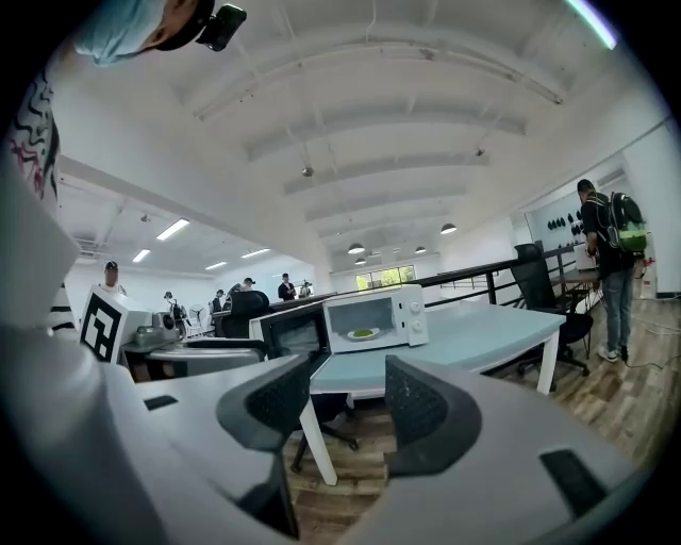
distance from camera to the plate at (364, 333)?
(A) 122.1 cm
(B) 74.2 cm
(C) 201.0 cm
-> B
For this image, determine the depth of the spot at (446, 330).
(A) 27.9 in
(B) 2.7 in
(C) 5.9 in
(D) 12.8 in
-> A
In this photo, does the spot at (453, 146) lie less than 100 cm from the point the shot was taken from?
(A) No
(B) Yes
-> A
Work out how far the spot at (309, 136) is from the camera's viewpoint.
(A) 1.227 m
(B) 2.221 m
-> B
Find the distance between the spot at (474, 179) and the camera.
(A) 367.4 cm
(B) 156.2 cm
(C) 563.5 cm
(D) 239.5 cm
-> A
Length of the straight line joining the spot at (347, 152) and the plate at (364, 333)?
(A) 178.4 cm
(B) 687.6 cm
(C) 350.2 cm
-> C
